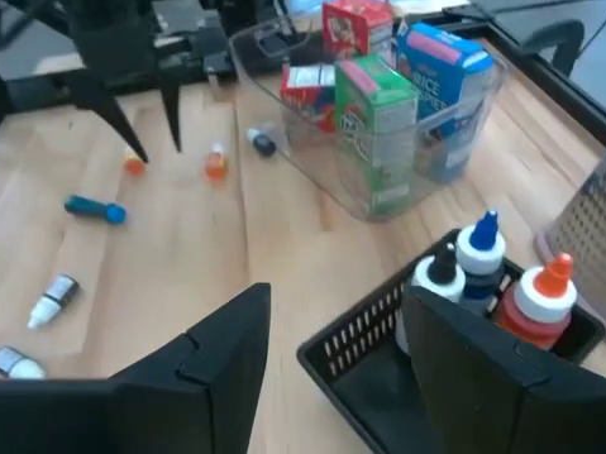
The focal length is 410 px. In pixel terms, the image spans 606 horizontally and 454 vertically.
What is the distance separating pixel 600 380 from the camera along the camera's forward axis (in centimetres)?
6.0

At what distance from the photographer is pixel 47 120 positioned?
573 millimetres

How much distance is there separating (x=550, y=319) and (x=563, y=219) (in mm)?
143

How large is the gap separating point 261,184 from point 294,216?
6.3 centimetres

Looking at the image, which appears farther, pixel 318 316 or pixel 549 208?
pixel 549 208

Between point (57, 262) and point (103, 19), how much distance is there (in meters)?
0.227

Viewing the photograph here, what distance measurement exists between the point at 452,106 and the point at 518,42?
33.0cm

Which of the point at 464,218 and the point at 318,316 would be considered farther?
the point at 464,218

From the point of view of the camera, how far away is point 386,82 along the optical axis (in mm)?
311

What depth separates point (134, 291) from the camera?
0.360 m

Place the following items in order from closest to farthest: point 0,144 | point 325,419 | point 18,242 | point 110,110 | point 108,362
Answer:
point 325,419
point 108,362
point 110,110
point 18,242
point 0,144

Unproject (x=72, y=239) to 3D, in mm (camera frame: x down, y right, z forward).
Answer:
(13, -229, 410)

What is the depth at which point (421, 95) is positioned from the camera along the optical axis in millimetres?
369

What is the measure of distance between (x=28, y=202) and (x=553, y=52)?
2.284 ft

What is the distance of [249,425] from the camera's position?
0.084 metres

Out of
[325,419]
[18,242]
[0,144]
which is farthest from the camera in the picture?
[0,144]

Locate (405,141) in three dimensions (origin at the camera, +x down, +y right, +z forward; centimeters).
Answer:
(-6.9, 8.3, 33.1)

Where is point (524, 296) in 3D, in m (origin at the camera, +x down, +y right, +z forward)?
(0.037, 0.118, 0.216)

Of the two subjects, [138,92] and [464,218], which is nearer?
[464,218]

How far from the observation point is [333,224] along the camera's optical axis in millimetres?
393

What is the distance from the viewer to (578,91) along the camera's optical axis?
0.473m

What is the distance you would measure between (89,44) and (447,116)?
10.88 inches

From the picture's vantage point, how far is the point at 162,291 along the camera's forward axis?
1.172 feet
